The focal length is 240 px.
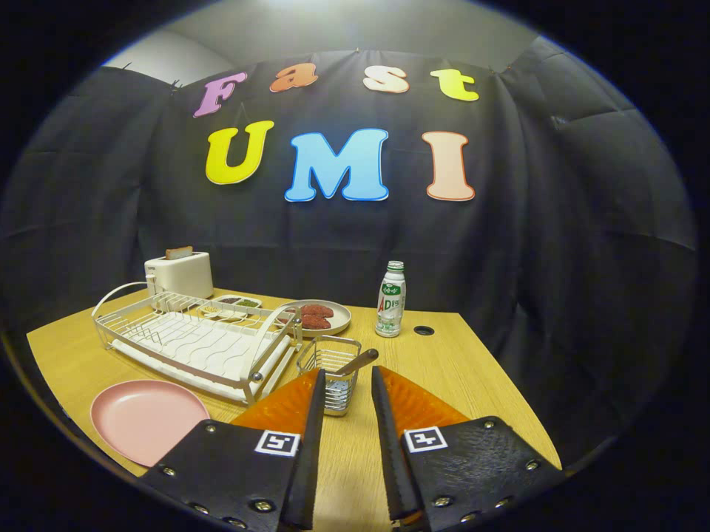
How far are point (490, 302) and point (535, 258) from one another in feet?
0.81

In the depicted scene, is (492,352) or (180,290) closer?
(180,290)

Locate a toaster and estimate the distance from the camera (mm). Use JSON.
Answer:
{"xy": [179, 273], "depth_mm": 555}

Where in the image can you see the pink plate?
(148, 418)

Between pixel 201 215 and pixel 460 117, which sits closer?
pixel 460 117

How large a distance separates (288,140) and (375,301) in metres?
0.73

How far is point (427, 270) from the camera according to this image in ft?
2.50

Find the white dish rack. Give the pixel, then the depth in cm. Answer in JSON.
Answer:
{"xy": [200, 340], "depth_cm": 42.1}

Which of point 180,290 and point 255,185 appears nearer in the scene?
point 180,290

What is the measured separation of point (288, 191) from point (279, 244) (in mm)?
217

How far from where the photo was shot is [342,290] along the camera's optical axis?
795mm

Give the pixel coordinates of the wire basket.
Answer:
[330,374]

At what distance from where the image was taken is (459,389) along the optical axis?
0.33 meters

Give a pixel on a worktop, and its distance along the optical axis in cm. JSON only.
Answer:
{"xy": [424, 331], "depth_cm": 59.1}

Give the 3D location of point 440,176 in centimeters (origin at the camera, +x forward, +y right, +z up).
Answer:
(71.2, 28.1, 34.0)

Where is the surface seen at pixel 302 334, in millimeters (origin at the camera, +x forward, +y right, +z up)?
(510, -116, -174)

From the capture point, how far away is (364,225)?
29.96 inches

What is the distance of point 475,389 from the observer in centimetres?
32.0

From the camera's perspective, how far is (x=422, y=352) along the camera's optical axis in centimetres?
46.9

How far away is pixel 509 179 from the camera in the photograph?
685 millimetres

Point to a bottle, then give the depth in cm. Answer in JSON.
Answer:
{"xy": [390, 300], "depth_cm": 53.5}

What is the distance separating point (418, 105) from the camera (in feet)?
2.25

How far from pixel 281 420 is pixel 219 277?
905 mm
